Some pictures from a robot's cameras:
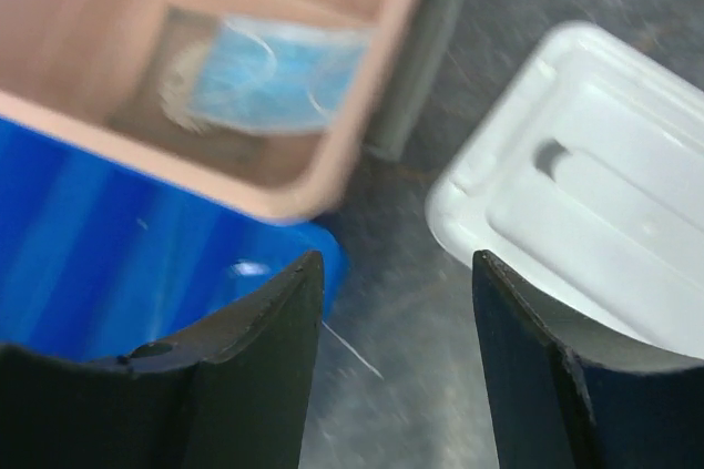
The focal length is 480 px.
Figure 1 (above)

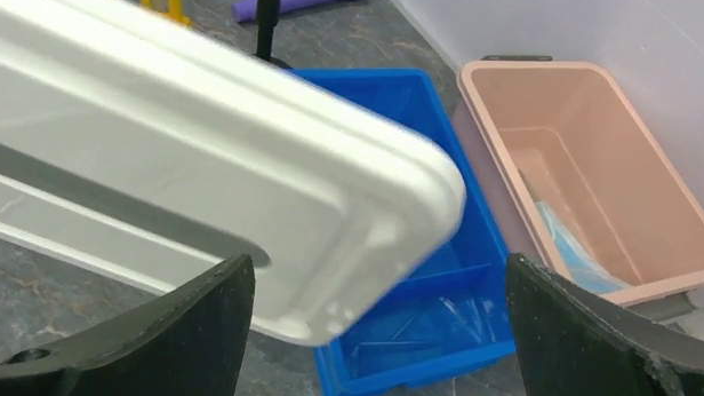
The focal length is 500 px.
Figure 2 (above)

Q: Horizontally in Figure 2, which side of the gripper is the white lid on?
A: left
